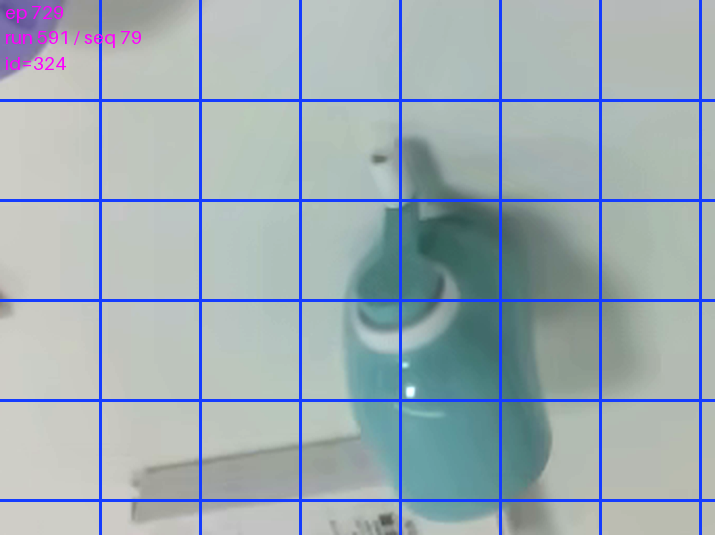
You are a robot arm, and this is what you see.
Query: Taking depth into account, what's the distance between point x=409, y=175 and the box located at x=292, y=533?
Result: 15.5 cm
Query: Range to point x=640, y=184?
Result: 38.7 cm
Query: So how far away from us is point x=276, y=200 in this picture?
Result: 39.6 cm
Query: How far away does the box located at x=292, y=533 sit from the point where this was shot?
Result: 46.6 cm
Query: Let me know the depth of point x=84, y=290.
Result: 42.3 cm
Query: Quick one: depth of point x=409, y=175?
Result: 38.3 cm
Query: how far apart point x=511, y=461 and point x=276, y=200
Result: 10.8 cm
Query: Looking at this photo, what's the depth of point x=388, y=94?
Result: 36.9 cm
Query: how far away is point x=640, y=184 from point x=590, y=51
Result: 5.2 cm
